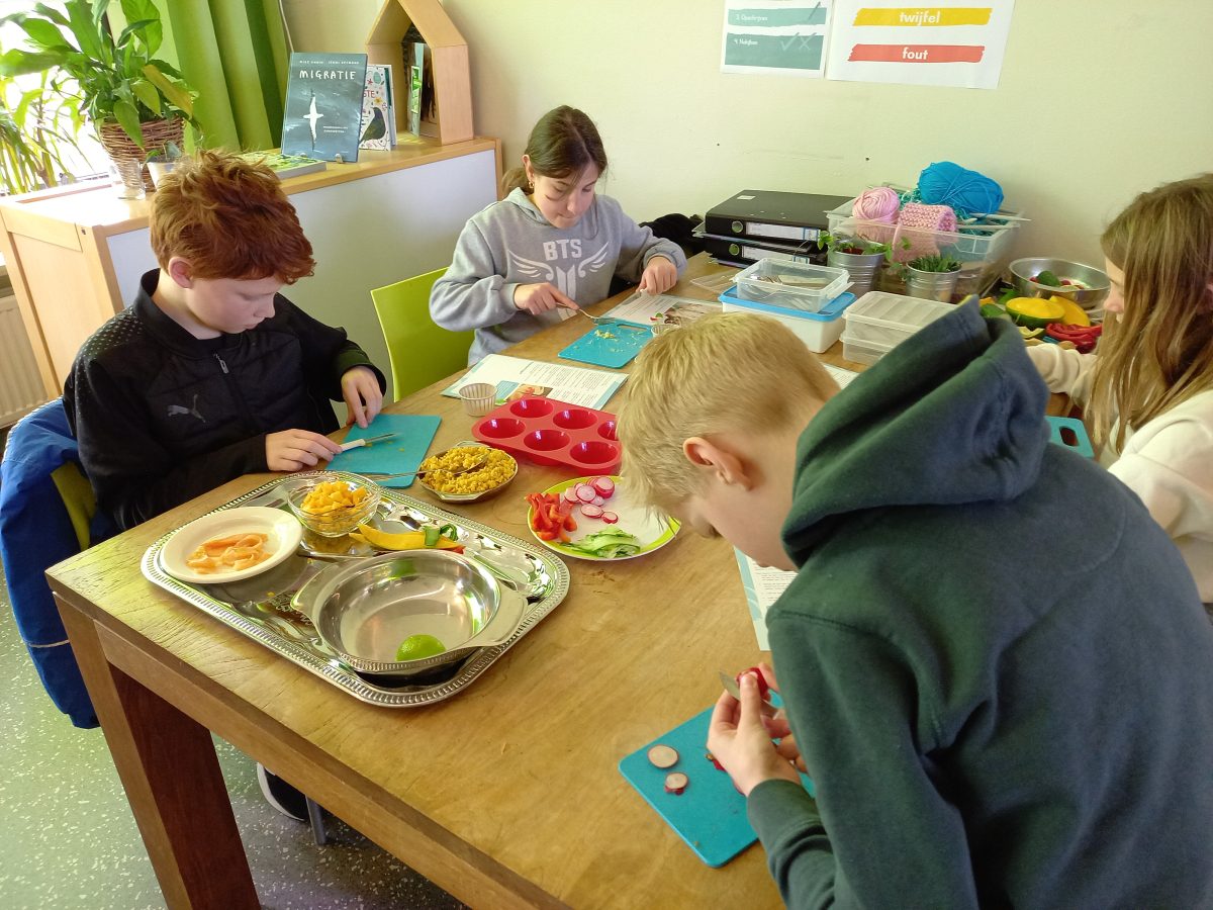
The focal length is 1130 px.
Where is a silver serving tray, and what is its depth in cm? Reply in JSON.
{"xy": [297, 627], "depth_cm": 123.3}
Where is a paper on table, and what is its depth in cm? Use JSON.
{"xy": [540, 381], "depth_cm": 179.0}
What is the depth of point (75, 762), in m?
1.876
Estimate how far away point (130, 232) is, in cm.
213.6
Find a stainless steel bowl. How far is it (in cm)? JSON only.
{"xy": [408, 608], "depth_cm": 125.9}
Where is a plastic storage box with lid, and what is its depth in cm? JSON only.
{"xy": [958, 243], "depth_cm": 202.3}
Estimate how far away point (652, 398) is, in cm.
105.7
